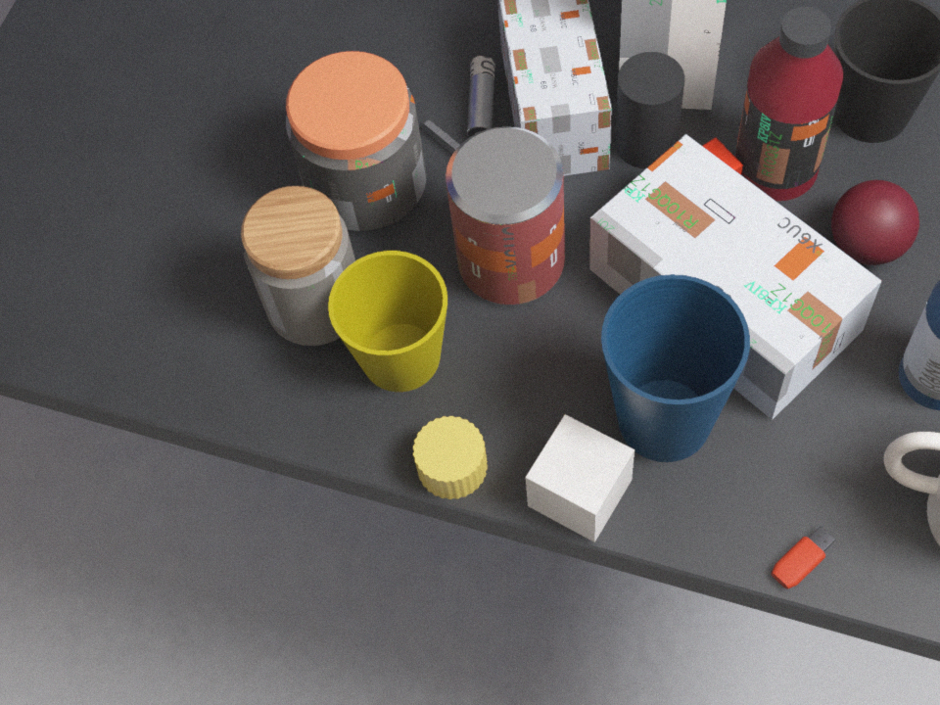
- what's the real distance the jar @ (297, 260) to the point at (251, 254)
- 30 mm
- Assess if the battery @ (481, 95) is at a larger distance from the camera than the jar @ (297, 260).
- Yes
- Which of the point at (367, 29) and the point at (251, 254) is at the greater distance from the camera?
- The point at (367, 29)
